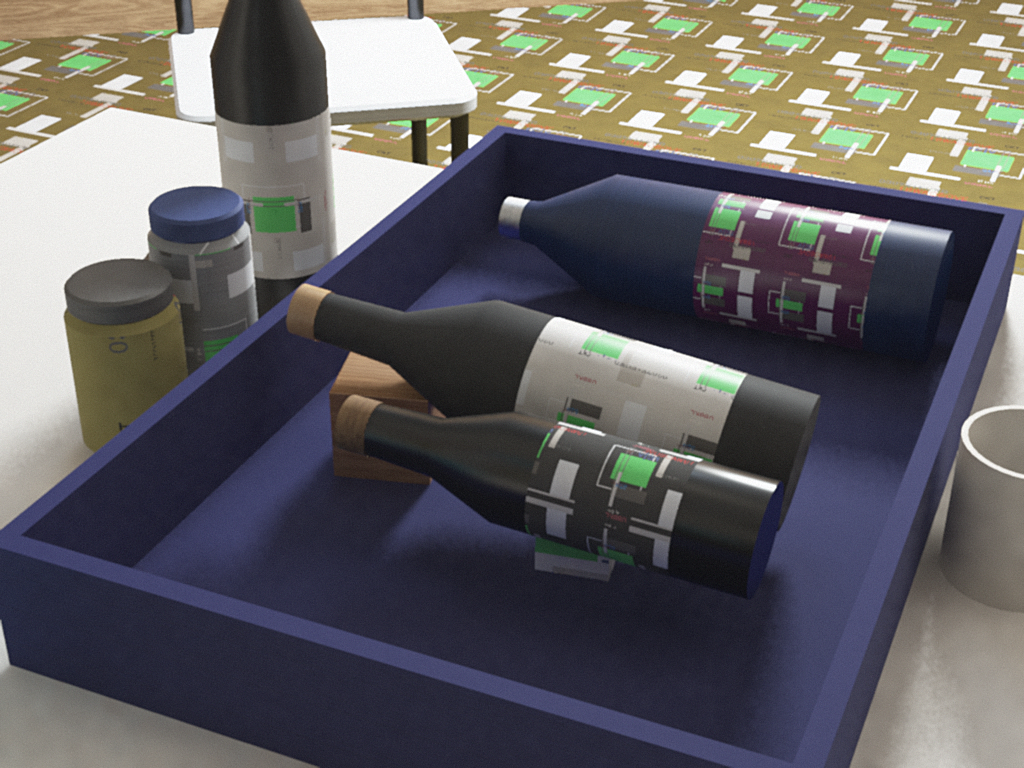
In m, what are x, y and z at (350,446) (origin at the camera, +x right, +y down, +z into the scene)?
(-0.085, 0.033, 0.816)

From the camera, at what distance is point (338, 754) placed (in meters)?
0.700

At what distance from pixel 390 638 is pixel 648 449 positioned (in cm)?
16.3

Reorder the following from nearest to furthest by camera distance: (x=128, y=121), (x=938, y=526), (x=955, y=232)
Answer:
1. (x=938, y=526)
2. (x=955, y=232)
3. (x=128, y=121)

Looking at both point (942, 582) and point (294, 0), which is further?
point (294, 0)

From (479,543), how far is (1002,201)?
8.169 feet

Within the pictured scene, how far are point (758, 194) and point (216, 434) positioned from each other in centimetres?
46.0

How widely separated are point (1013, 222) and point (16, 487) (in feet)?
2.204

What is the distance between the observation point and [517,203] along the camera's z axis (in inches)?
43.72

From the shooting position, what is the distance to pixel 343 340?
2.894ft

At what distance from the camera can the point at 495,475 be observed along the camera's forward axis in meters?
0.768

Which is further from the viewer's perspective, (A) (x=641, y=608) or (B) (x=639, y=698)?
(A) (x=641, y=608)

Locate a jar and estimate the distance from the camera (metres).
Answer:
[121,343], 0.882 metres

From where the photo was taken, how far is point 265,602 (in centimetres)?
80.9

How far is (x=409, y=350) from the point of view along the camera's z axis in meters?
0.860

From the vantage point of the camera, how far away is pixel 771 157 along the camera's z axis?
3.284 m

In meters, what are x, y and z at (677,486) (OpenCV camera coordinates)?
(0.080, 0.049, 0.743)

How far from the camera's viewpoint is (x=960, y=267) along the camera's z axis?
1.097 meters
